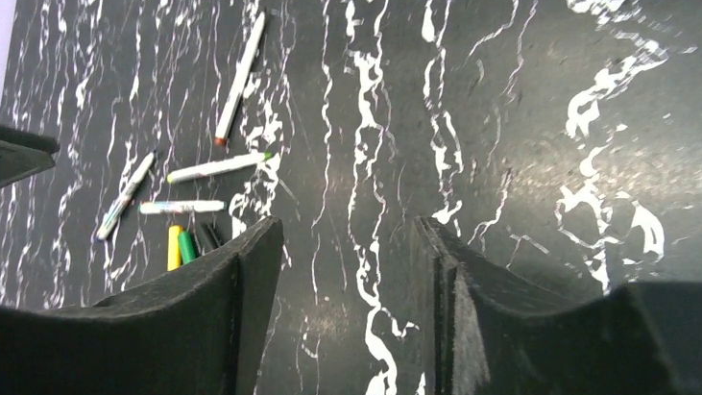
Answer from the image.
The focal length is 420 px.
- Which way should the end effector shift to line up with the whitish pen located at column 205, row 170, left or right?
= left
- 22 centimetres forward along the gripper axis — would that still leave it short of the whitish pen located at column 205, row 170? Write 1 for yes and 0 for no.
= 0
